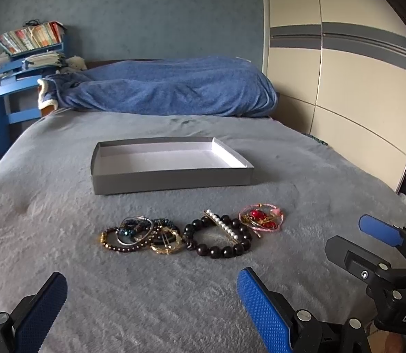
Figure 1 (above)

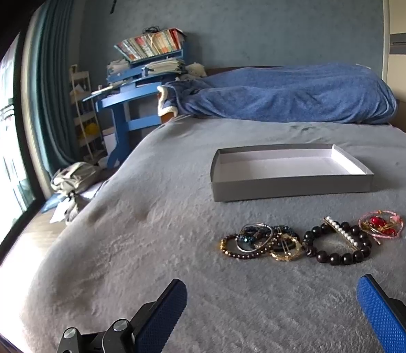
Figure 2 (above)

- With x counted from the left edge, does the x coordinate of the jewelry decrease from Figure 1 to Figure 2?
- no
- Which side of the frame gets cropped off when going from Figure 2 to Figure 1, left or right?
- left
